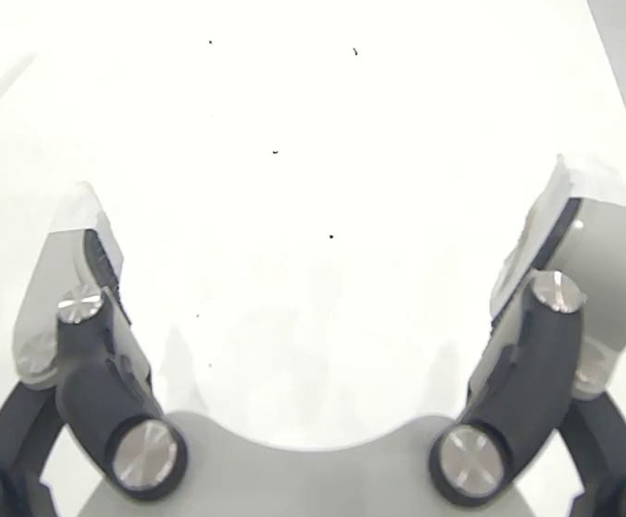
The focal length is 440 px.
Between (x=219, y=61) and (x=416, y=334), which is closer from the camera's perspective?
(x=416, y=334)

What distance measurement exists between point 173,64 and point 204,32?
0.04 m

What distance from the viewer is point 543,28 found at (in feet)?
1.06

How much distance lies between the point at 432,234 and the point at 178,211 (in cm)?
13.3

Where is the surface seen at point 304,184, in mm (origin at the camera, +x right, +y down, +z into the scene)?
(-3, -41, 241)

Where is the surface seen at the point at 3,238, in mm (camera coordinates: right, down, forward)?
(-148, -8, 206)

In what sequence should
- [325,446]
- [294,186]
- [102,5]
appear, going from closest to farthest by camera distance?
[325,446] < [294,186] < [102,5]

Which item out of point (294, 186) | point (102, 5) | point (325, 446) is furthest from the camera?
point (102, 5)

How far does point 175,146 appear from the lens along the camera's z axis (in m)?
0.24

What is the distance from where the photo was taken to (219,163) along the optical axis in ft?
0.78

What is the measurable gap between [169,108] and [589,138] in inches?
10.52

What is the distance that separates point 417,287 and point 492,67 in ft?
0.59

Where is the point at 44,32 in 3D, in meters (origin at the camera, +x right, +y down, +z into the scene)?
(-0.179, -0.147, 0.259)

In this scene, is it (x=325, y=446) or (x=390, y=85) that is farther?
(x=390, y=85)

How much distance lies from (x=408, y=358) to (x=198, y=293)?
0.327ft

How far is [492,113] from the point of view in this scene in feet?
0.92

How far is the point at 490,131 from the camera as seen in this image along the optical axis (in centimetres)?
27.4

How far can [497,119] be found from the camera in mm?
279

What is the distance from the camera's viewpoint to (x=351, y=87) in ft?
0.90

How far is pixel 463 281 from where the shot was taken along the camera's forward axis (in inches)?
9.17

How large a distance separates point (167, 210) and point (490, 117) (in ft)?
0.69

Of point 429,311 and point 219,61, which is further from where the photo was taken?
point 219,61

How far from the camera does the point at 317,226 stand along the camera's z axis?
9.17 inches
